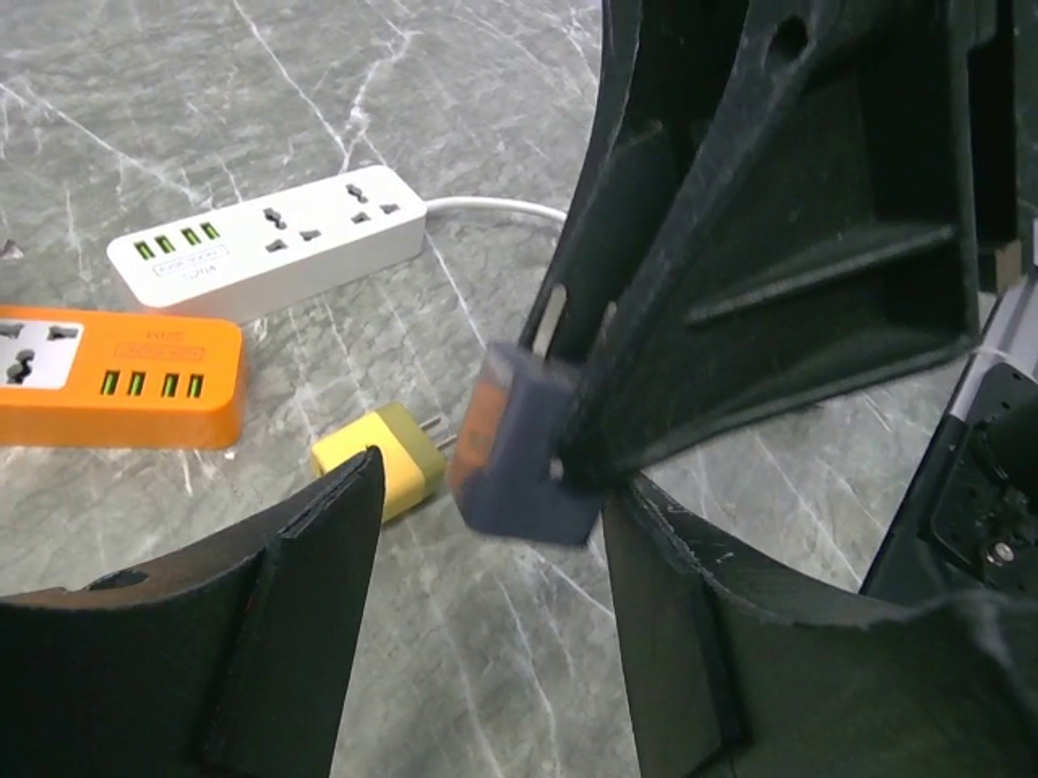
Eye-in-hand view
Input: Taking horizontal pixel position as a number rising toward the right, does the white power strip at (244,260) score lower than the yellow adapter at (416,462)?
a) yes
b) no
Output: a)
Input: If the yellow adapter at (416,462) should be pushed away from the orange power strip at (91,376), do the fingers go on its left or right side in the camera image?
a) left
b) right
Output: a)
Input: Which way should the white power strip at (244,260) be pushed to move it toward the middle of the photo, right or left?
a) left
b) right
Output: b)
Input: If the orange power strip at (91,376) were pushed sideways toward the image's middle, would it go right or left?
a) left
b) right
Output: b)
